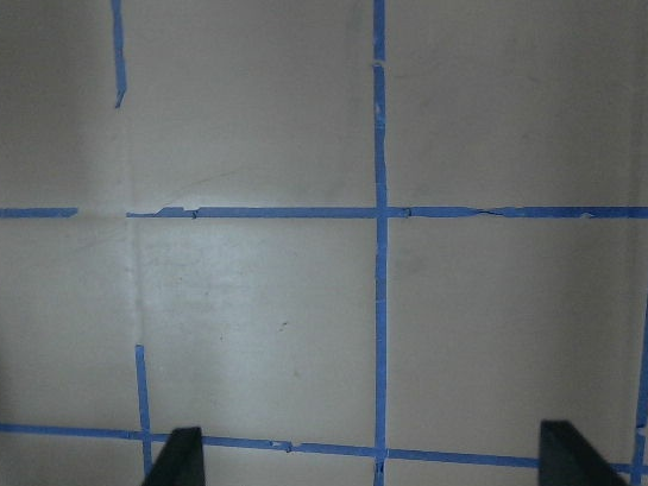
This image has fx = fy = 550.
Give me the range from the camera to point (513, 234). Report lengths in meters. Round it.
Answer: Approx. 0.49 metres.
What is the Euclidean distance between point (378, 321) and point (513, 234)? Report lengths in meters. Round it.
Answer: Approx. 0.15 metres.
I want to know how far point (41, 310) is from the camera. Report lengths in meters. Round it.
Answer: Approx. 0.58 metres.
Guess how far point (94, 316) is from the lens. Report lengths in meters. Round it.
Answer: Approx. 0.57 metres.
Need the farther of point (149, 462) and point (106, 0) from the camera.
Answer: Point (149, 462).
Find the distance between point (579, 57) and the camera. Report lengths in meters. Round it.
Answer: Approx. 0.46 metres.
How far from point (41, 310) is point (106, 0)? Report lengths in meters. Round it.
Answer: Approx. 0.32 metres.
